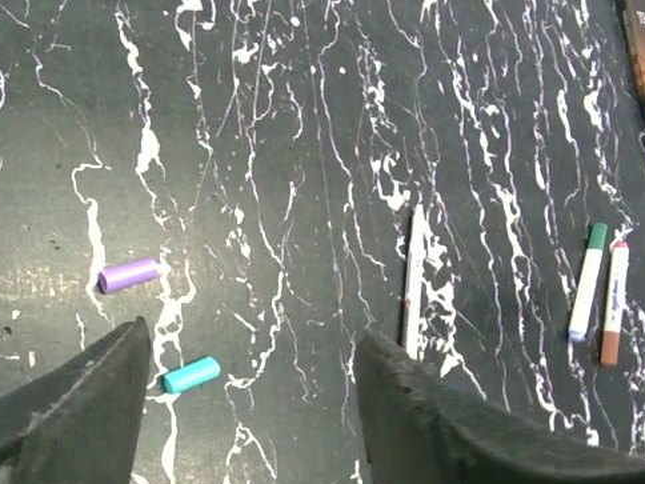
For the fingertips to be even with the purple cap, the arm must advance 11.1 centimeters.
The lateral shift required before the jaws line up with the purple cap is 7.2 centimeters to the left.
The distance separating the white pen at 413,282 from the fingertips is 29.3 centimeters.
